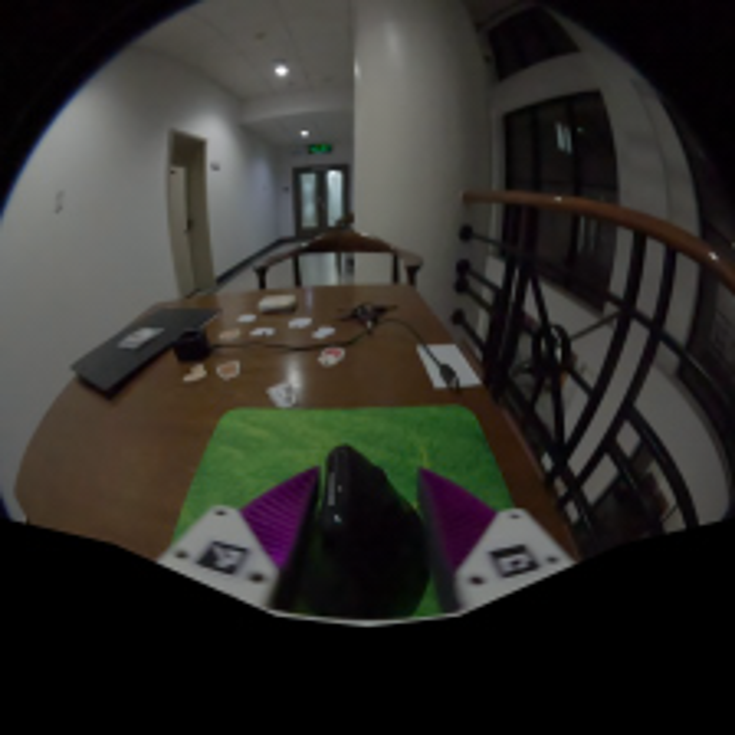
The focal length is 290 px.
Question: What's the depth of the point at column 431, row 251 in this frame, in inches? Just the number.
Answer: 53.4

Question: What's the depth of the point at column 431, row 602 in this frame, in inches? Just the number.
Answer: 4.9

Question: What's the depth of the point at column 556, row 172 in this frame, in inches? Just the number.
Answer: 110.0

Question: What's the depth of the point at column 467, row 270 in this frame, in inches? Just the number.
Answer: 54.6

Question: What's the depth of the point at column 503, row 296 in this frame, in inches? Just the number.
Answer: 39.3

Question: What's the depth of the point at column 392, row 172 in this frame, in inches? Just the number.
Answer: 47.7

